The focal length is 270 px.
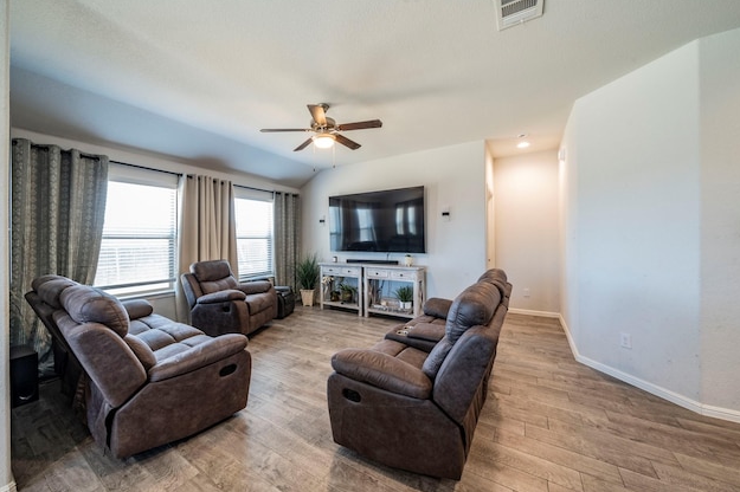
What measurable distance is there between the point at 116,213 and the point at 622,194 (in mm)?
5593

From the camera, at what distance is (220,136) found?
3.75 m

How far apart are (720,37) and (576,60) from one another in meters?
0.87

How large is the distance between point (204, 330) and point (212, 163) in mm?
2530

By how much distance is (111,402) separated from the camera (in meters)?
1.50

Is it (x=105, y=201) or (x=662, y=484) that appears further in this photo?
(x=105, y=201)

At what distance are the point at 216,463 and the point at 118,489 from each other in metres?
0.46

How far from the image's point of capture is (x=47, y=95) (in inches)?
98.0

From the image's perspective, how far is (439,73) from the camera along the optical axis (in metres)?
2.37

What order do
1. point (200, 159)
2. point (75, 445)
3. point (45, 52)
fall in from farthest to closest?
1. point (200, 159)
2. point (45, 52)
3. point (75, 445)

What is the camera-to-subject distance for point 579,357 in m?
2.89

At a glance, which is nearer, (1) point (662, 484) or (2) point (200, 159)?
(1) point (662, 484)

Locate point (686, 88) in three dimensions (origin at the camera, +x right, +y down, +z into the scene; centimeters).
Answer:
(241, -121, 210)

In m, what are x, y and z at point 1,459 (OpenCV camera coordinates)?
(-1.83, 1.06, 1.33)

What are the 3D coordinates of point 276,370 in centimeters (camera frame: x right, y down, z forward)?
(-94, 126, 273)

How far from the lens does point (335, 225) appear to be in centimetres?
523

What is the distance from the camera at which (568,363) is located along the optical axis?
2.85 metres

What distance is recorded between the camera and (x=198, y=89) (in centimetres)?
257

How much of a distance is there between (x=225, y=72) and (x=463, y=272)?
3778 mm

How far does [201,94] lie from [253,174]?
93.2 inches

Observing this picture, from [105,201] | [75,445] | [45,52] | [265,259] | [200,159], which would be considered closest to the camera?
[75,445]

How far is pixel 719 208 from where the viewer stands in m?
1.98

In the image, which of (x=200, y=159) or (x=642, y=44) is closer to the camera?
(x=642, y=44)
